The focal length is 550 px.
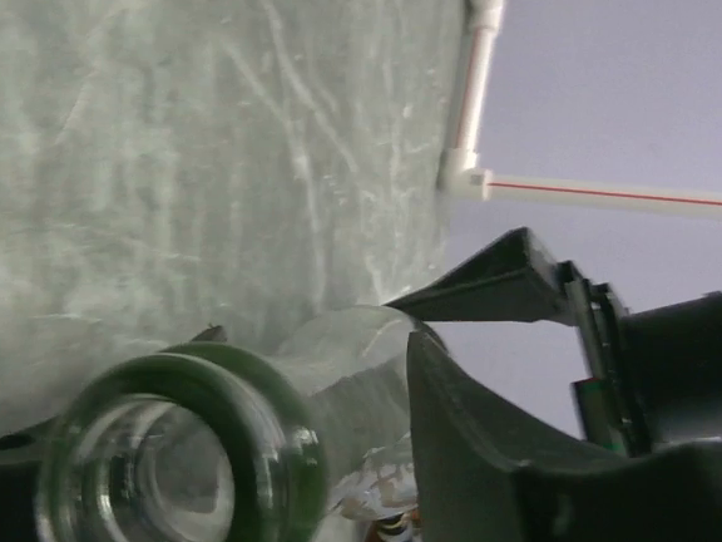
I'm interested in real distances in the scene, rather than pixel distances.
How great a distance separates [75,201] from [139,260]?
0.030m

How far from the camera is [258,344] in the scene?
9.52 inches

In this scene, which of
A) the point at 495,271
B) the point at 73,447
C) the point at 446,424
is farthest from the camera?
the point at 495,271

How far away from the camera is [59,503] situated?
0.061 m

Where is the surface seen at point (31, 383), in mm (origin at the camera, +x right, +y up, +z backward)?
(-82, -28, -130)

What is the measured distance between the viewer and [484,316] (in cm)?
27.9

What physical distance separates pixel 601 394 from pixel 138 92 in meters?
0.193

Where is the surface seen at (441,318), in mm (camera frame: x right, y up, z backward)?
(41, -24, -279)

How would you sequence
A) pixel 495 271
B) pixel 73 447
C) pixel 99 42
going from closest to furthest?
pixel 73 447 → pixel 99 42 → pixel 495 271

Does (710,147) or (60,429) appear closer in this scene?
(60,429)

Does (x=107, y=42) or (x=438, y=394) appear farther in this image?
(x=107, y=42)

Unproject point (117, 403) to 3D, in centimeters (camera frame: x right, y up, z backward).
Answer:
(-4.1, -2.2, -9.0)

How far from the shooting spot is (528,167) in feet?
2.154

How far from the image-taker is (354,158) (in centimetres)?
32.2

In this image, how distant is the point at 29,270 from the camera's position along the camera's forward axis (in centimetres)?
12.4

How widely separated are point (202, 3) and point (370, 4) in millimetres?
162

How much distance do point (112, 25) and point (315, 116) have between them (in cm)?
13.2

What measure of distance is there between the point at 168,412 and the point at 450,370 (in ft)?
0.183

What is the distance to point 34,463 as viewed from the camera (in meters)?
0.061

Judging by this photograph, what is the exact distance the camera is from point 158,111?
0.520 feet

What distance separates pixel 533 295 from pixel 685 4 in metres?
0.534

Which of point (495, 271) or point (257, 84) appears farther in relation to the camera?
point (495, 271)

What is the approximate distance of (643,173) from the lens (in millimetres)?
622
